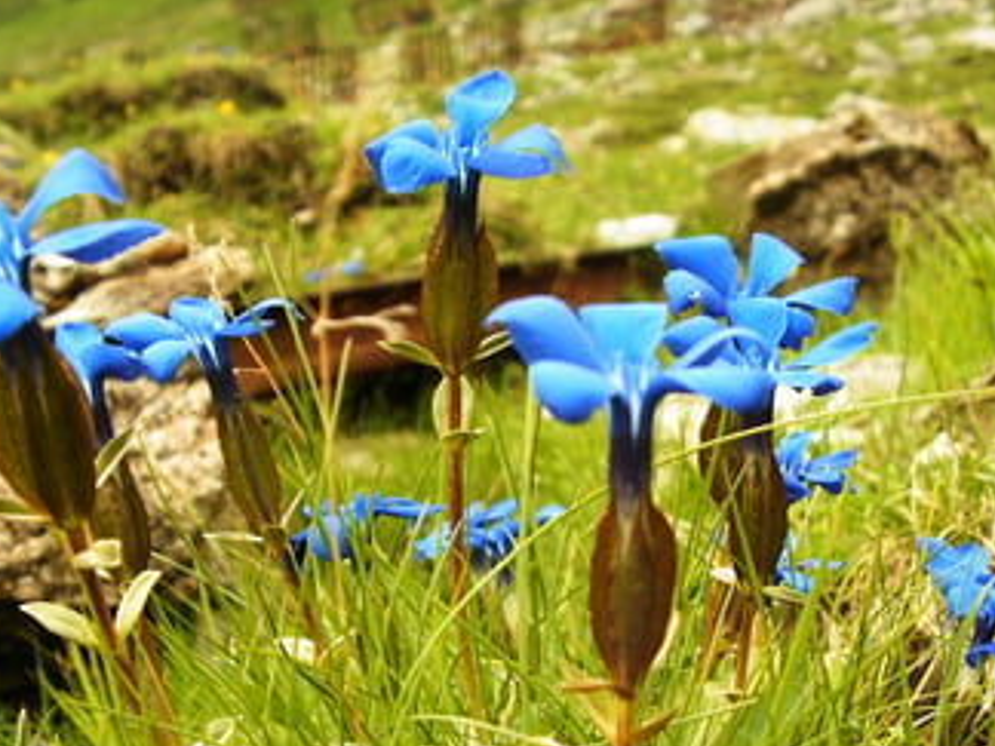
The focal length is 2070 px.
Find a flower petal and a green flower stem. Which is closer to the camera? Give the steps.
Flower petal: pixel (96, 240), depth: about 17.0 cm
Green flower stem: pixel (148, 707), depth: about 20.0 cm
Compare the depths: 17.0 < 20.0
Closer: flower petal
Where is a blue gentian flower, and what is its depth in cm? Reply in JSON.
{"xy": [618, 373], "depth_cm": 16.4}
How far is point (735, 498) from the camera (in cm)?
20.4
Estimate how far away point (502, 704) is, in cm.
22.0
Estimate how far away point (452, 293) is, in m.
0.21
